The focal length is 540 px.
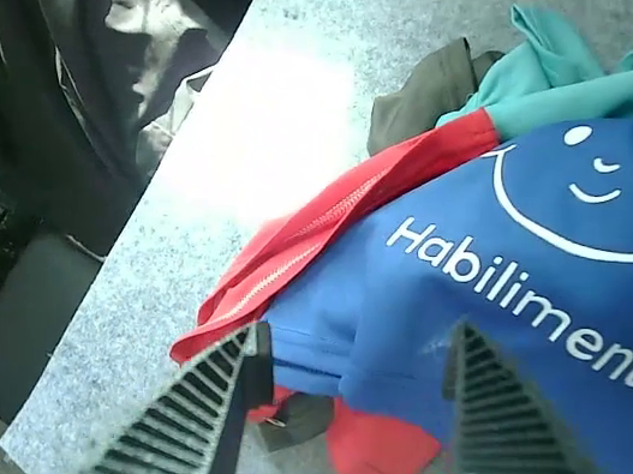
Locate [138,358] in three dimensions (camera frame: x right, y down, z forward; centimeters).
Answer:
(-13.4, 9.1, 40.5)

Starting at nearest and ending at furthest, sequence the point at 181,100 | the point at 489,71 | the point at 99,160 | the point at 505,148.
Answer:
the point at 505,148, the point at 489,71, the point at 181,100, the point at 99,160

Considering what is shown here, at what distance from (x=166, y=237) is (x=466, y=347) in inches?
13.76

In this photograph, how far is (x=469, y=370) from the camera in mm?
109

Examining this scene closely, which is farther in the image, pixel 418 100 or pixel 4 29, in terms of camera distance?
pixel 4 29

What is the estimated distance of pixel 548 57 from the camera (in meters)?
0.33

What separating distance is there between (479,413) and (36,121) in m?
0.61

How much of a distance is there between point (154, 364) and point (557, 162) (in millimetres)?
303

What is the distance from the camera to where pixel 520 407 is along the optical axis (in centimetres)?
9.7

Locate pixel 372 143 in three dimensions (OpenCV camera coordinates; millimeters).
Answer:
(37, -61, 357)

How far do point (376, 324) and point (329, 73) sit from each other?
242 mm

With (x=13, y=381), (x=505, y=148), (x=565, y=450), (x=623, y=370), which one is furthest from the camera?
(x=13, y=381)

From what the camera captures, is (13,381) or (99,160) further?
(13,381)

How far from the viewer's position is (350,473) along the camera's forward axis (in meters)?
0.30

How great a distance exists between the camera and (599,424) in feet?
0.76

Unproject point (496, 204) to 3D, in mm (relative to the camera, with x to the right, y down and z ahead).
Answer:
(81, -15, 246)

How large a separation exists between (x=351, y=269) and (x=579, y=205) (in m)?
0.11

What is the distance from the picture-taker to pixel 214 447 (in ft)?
0.29

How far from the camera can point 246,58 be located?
45.8 centimetres

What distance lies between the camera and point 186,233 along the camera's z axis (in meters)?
0.43

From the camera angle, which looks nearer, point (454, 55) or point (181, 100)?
point (454, 55)

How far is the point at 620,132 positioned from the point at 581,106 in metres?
0.05

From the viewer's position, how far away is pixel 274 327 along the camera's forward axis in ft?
0.97
